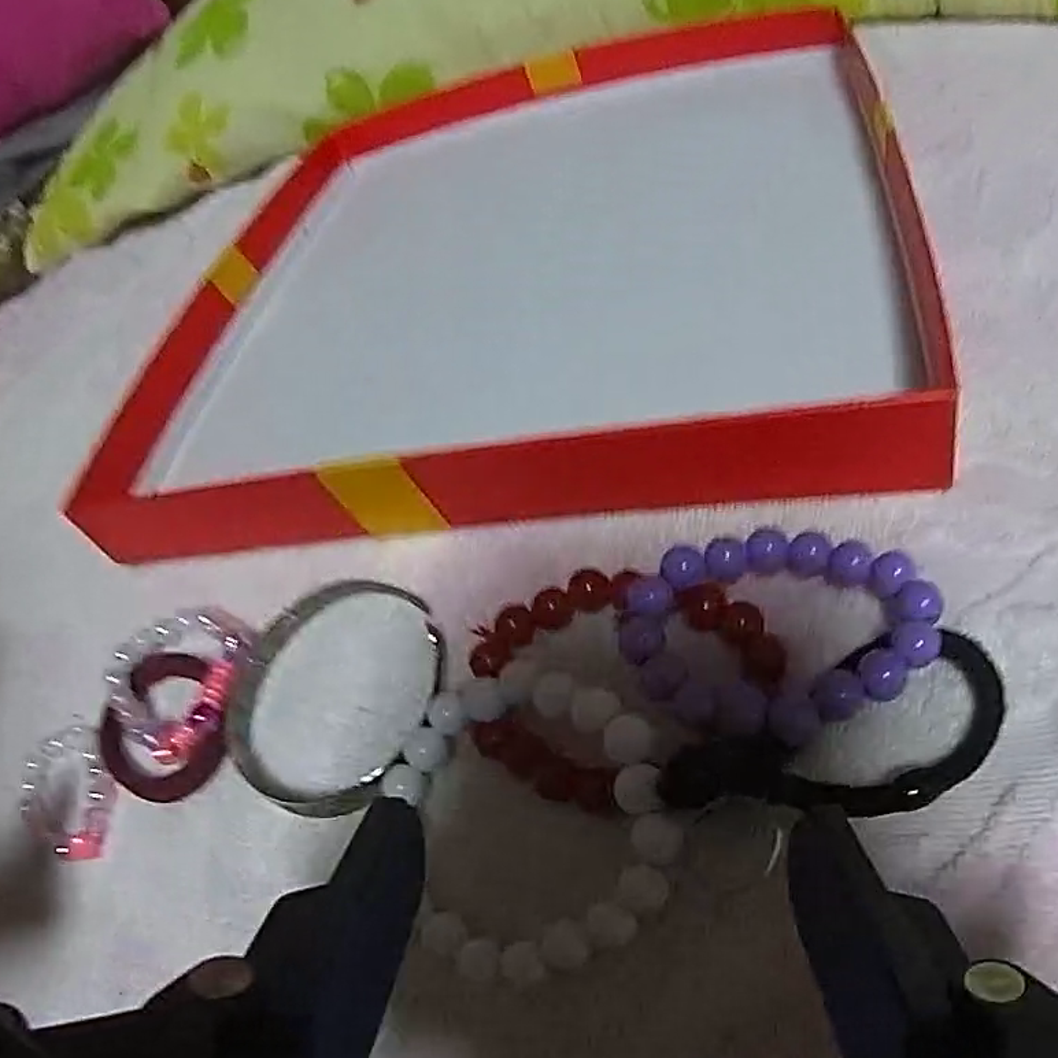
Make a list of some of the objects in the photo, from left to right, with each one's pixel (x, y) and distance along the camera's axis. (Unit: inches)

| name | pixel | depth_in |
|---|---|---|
| black bracelet | [202, 764] | 7.9 |
| silver bangle | [256, 657] | 8.4 |
| white bead bracelet | [642, 888] | 6.0 |
| black bracelet | [706, 772] | 5.8 |
| purple bead bracelet | [914, 606] | 6.0 |

